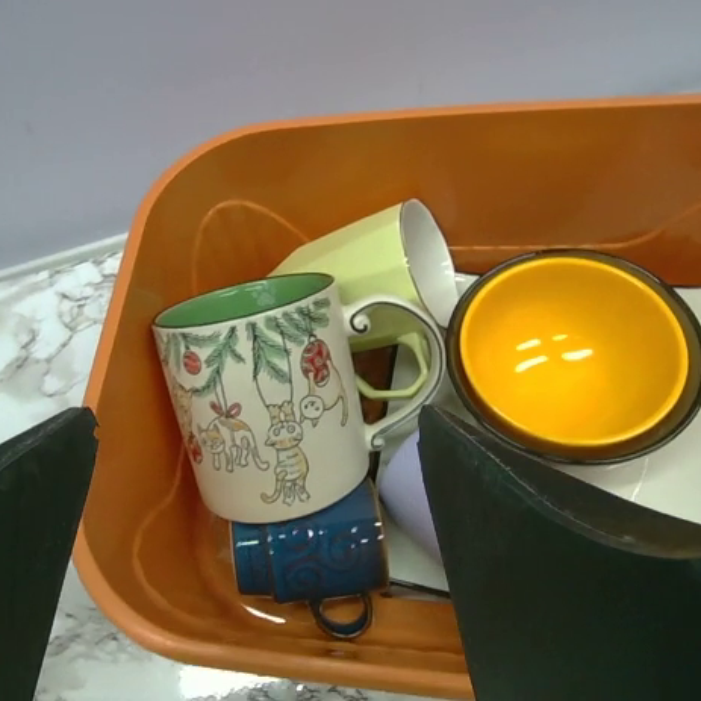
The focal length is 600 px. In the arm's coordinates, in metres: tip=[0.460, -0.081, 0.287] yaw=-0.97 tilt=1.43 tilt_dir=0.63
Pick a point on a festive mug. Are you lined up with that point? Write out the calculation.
Festive mug: at (264, 391)
Going straight down, the gripper lands at: (321, 566)
Error right in the image: about -0.019 m
Error up in the image: about 0.070 m
Image right, in the arm's axes = (cos(yaw), sin(yaw)) = (cos(-0.97), sin(-0.97)) = (0.565, -0.825)
Image up, in the arm's axes = (-sin(yaw), cos(yaw)) = (0.825, 0.565)
Move = error right * image right + error up * image up = -0.019 * (0.565, -0.825) + 0.070 * (0.825, 0.565) = (0.047, 0.055) m
Target = tip + move = (0.460, -0.081) + (0.047, 0.055) = (0.507, -0.026) m
Length of the move = sqrt(0.047^2 + 0.055^2) = 0.072 m
Lined up (within 0.02 m)? 0.072 >= 0.02, so no
